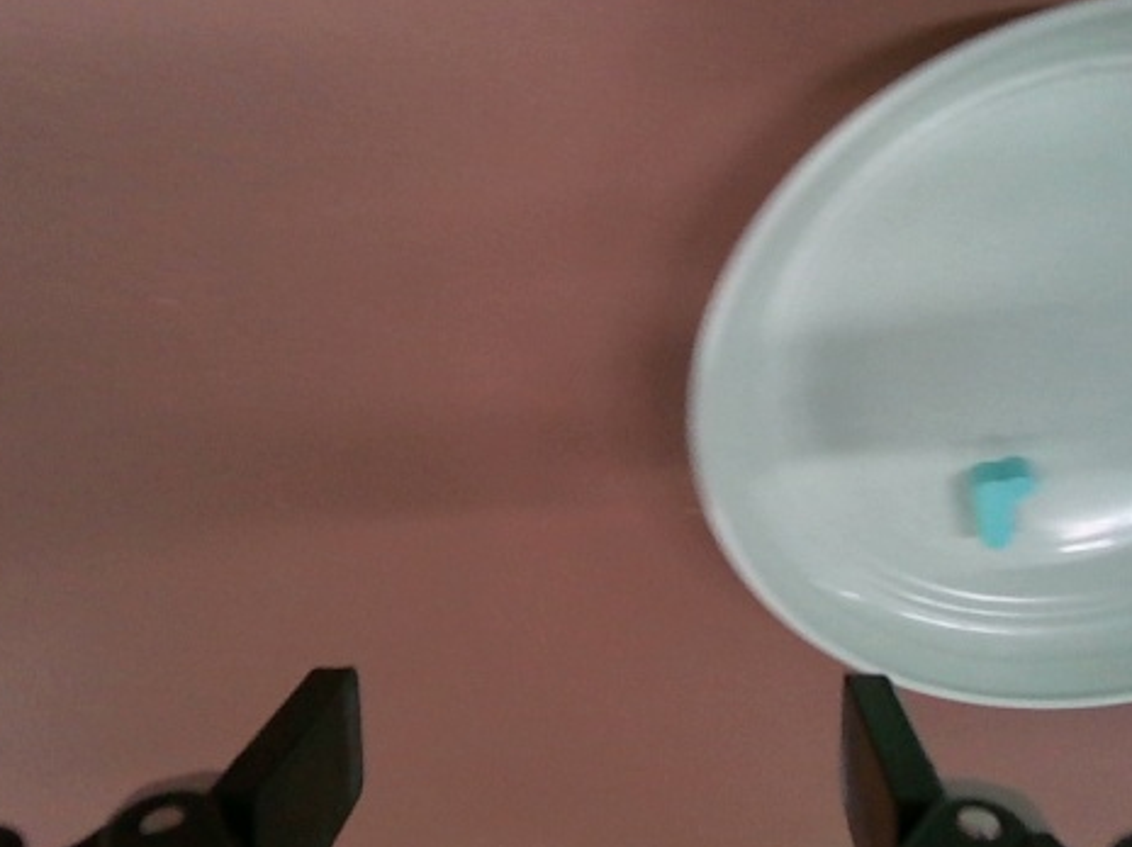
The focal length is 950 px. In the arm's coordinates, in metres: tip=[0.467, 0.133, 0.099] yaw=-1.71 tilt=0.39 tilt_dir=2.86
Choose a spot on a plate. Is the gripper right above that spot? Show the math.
Plate: at (1121, 254)
Where the gripper would land: (648, 396)
Offset right in the image ≈ 0.114 m
Offset up in the image ≈ 0.045 m
Image right, in the arm's axes = (cos(yaw), sin(yaw)) = (cos(-1.71), sin(-1.71)) = (-0.139, -0.990)
Image up, in the arm's axes = (-sin(yaw), cos(yaw)) = (0.990, -0.139)
Move = offset right × image right + offset up × image up = 0.114 × (-0.139, -0.990) + 0.045 × (0.990, -0.139) = (0.029, -0.119) m
New position = tip + move = (0.467, 0.133) + (0.029, -0.119) = (0.496, 0.014) m
Distance to move = √(0.029² + (-0.119)²) = 0.122 m
Lined up (within 0.02 m)? 0.122 ≥ 0.02, so no
